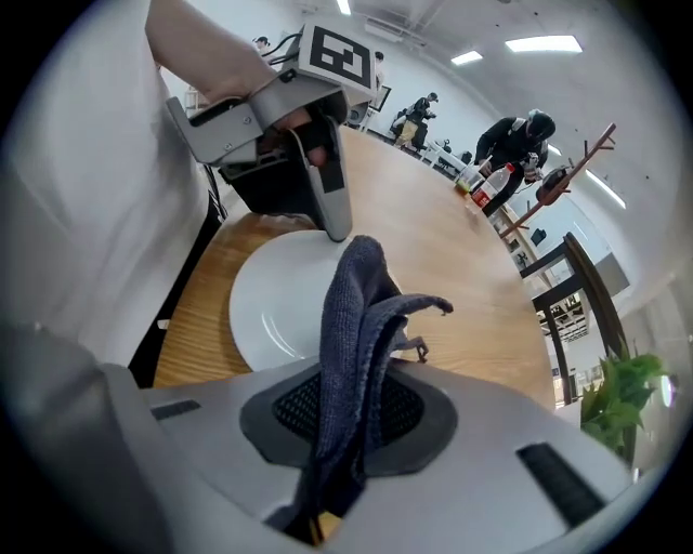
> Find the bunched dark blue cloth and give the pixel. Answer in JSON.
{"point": [360, 310]}
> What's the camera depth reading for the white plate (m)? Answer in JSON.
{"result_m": 0.118}
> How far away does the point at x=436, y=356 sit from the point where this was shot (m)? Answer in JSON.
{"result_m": 0.151}
